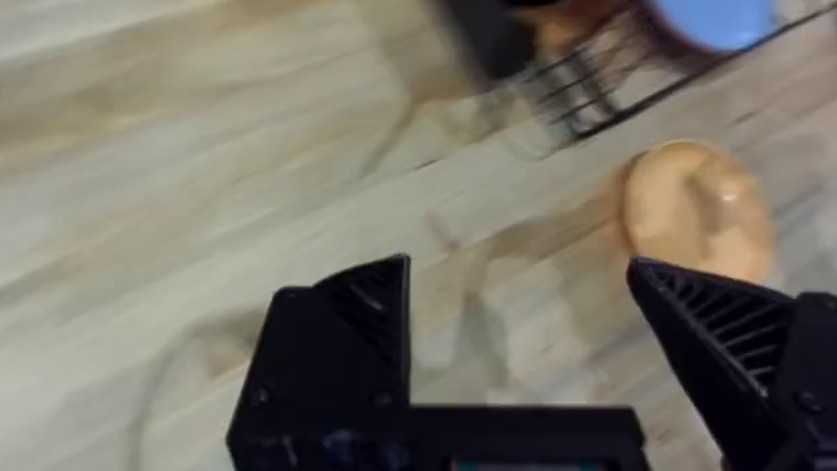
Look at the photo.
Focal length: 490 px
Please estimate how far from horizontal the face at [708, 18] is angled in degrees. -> 1
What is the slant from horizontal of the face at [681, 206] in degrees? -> 2
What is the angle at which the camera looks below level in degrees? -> 70
